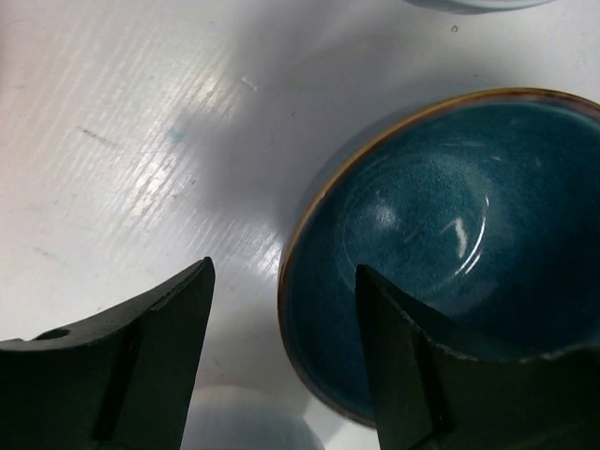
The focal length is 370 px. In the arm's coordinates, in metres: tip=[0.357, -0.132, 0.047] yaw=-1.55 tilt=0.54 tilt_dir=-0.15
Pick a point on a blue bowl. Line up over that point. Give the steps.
Blue bowl: at (450, 226)
Going straight down, the gripper lands at: (284, 270)
Error right in the image: about 0.083 m
Error up in the image: about 0.007 m
Image right, in the arm's axes = (cos(yaw), sin(yaw)) = (cos(-1.55), sin(-1.55)) = (0.021, -1.000)
Image up, in the arm's axes = (-sin(yaw), cos(yaw)) = (1.000, 0.021)
Move = error right * image right + error up * image up = 0.083 * (0.021, -1.000) + 0.007 * (1.000, 0.021) = (0.009, -0.083) m
New position = tip + move = (0.357, -0.132) + (0.009, -0.083) = (0.366, -0.215) m
Distance to move = sqrt(0.009^2 + (-0.083)^2) = 0.083 m
Lined up before moving (within 0.02 m)? 0.083 >= 0.02, so no
